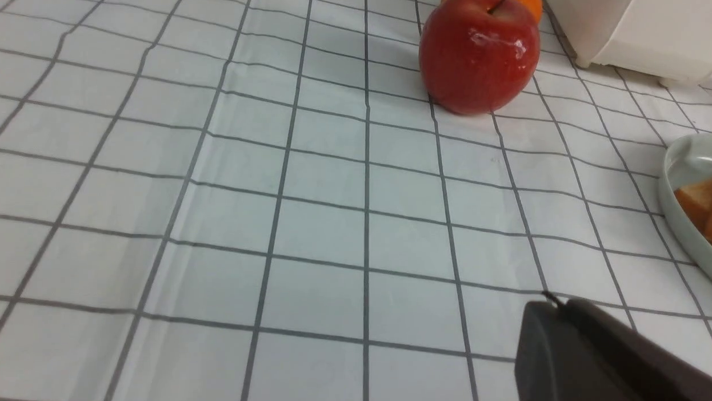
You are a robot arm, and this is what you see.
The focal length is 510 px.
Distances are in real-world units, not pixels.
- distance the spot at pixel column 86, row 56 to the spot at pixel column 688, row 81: 48.7 centimetres
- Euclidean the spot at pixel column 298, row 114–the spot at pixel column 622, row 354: 26.4 centimetres
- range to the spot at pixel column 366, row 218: 27.9 centimetres
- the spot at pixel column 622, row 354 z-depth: 9.3 centimetres
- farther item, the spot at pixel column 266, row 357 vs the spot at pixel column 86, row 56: The spot at pixel column 86, row 56
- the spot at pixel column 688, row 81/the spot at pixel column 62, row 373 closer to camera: The spot at pixel column 62, row 373
